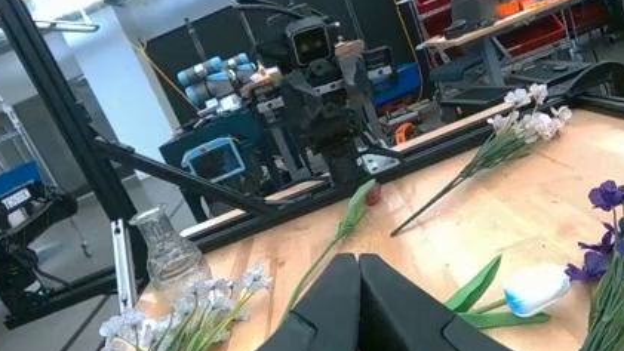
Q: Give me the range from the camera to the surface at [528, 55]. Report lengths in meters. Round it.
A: Judging by eye, the surface at [528, 55] is 3.6 meters from the camera.
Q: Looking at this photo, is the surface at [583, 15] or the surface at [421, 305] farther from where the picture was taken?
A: Of the surface at [583, 15] and the surface at [421, 305], the one sitting further away is the surface at [583, 15].
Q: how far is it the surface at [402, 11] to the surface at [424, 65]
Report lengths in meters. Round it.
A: A string stretched from the surface at [402, 11] to the surface at [424, 65] would measure 0.5 meters.
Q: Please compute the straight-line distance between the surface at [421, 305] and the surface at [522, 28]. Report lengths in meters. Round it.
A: The actual distance between the surface at [421, 305] and the surface at [522, 28] is close to 4.1 meters.
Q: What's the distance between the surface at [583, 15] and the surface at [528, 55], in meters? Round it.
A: Straight-line distance, the surface at [583, 15] to the surface at [528, 55]: 0.9 meters.
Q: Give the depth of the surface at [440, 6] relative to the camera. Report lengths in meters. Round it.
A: From where the picture was taken, the surface at [440, 6] is about 3.8 meters away.
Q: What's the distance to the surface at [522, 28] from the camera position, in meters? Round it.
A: The range from the camera to the surface at [522, 28] is 3.6 meters.
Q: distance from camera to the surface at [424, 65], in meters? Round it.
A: The depth of the surface at [424, 65] is 4.0 meters.
